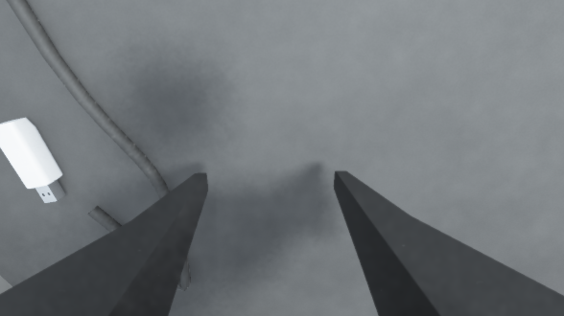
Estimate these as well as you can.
What is the forward (approach-axis) distance from the jaw tips to the plug?
Approx. 0.6in

How far must the arm move sideways so the gripper is aligned with the plug?
5.0in to the left

Seen from my wrist camera, is the plug above or below my line, and how far?
0.2in up

